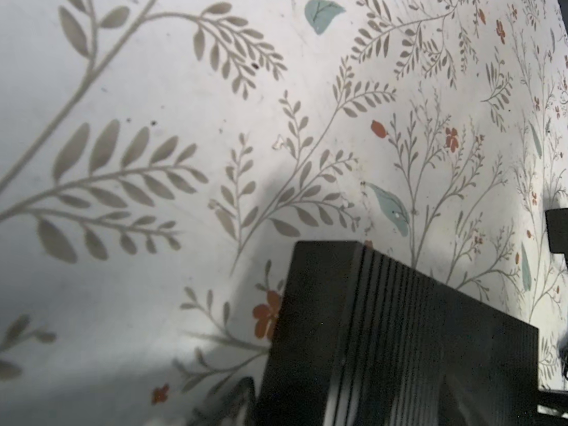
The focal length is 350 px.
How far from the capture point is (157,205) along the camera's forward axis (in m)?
0.10

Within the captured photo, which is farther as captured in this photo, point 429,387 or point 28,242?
point 429,387

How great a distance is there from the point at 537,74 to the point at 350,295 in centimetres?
31.7

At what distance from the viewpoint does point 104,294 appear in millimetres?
88

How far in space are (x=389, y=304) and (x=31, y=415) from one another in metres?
0.08

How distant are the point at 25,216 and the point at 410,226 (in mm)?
130

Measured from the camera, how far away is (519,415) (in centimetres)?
14.3

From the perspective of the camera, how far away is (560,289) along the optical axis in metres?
0.27

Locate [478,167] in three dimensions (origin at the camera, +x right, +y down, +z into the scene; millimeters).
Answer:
(121, -26, 197)

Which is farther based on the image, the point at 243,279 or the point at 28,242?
the point at 243,279

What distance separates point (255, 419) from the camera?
0.10 meters

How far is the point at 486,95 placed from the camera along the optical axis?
21.3 centimetres

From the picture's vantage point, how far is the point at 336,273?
0.10m

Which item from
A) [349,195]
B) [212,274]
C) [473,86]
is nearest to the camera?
[212,274]

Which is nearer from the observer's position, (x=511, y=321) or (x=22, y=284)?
(x=22, y=284)

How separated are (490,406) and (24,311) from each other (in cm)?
15.2

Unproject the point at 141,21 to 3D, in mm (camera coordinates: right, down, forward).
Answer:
(-35, -46, 96)

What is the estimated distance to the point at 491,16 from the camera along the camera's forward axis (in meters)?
0.23

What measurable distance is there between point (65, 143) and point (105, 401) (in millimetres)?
53

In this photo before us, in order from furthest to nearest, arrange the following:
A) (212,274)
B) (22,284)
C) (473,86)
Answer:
(473,86) → (212,274) → (22,284)

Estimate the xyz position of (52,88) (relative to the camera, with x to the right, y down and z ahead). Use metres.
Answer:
(-0.049, -0.025, 0.085)

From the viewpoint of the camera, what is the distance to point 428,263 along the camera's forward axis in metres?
0.16

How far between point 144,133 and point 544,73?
1.184 ft
